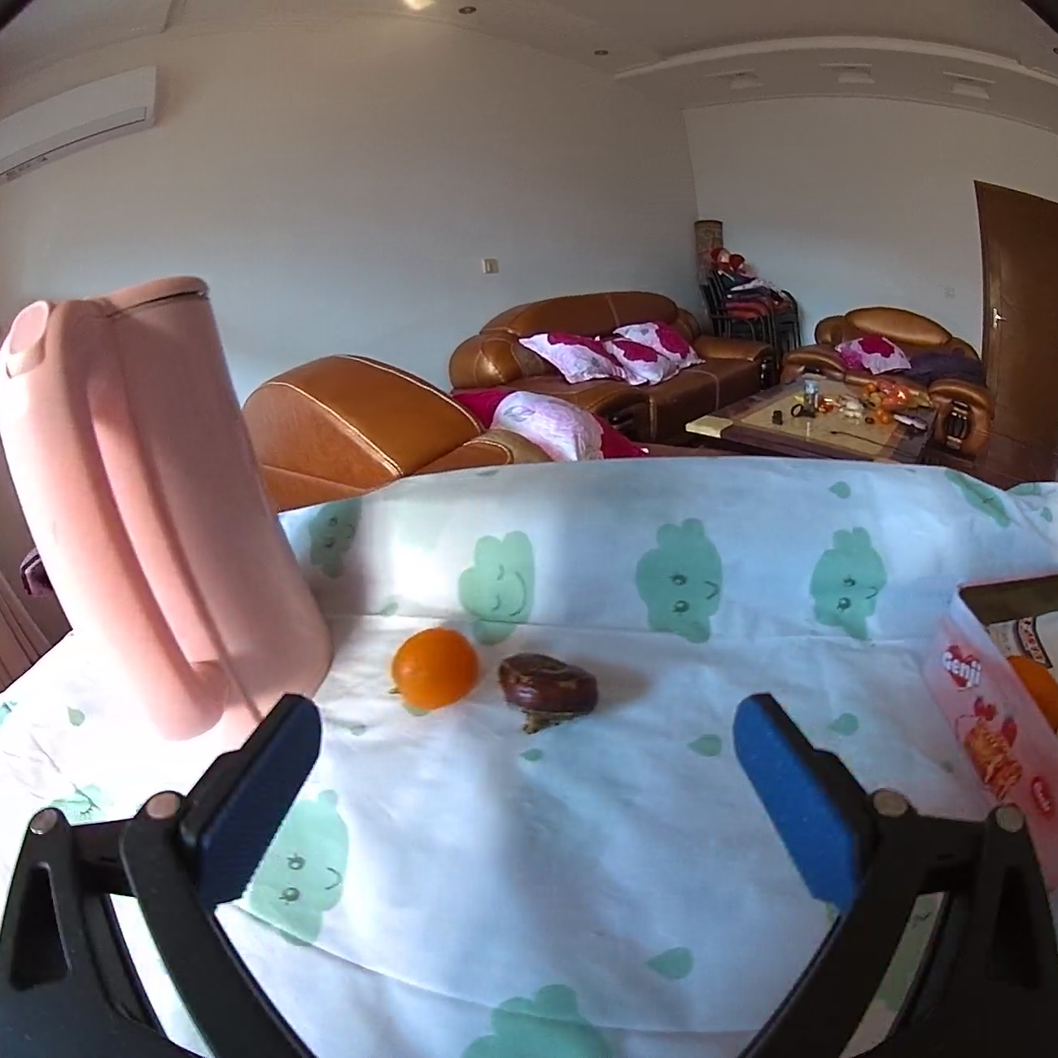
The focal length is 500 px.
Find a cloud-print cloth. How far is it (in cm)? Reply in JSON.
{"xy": [622, 813], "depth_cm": 16.3}
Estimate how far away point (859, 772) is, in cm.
15.1
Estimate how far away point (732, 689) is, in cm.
20.4
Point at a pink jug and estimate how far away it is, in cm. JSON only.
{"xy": [150, 503], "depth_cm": 15.1}
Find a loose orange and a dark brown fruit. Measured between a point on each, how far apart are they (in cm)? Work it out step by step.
Loose orange: at (436, 666), depth ~ 21.2 cm
Dark brown fruit: at (549, 683), depth ~ 19.2 cm
Difference across the image ~ 4.8 cm
Depth difference = 21.2 - 19.2 = 2.0 cm
Straight-line distance = sqrt(difference across the image**2 + depth difference**2) = sqrt(4.8**2 + 2.0**2) = 5.2 cm
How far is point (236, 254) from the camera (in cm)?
157.7
